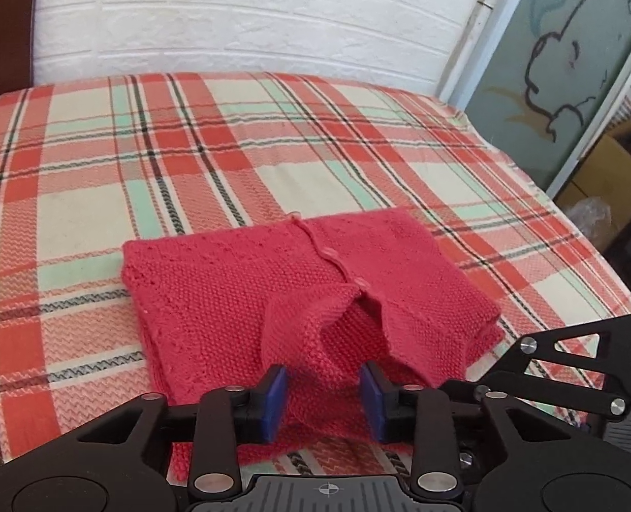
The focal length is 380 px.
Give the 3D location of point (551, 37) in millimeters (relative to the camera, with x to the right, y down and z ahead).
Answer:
(627, -608, 754)

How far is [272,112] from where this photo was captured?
0.433 meters

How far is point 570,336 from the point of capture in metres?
0.127

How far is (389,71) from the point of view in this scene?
69.3cm

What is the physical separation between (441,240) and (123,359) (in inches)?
11.37

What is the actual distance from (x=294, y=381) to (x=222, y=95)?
391 mm

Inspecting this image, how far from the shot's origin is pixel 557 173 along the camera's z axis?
1.340 metres

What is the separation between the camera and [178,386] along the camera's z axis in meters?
0.163

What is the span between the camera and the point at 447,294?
24.0cm

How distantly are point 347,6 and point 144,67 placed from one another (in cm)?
34.6

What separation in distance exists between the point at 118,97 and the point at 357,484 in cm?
46.8

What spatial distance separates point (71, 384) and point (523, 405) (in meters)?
0.207

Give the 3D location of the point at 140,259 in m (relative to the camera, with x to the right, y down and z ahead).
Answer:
(-0.100, 0.001, 0.201)

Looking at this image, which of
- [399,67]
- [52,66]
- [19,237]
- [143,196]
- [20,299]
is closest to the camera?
[20,299]

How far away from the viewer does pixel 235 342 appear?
0.183m

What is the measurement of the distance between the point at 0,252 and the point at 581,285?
1.876 feet

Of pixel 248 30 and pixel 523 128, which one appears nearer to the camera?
pixel 248 30

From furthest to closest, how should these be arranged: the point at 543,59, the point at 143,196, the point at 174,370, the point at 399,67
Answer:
the point at 543,59 > the point at 399,67 > the point at 143,196 > the point at 174,370

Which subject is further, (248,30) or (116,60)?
(248,30)

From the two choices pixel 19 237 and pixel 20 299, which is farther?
pixel 19 237

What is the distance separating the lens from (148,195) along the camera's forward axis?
288 millimetres

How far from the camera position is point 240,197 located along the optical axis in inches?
12.51

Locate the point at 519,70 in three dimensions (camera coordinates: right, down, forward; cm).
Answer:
(53.0, -49.9, 81.0)
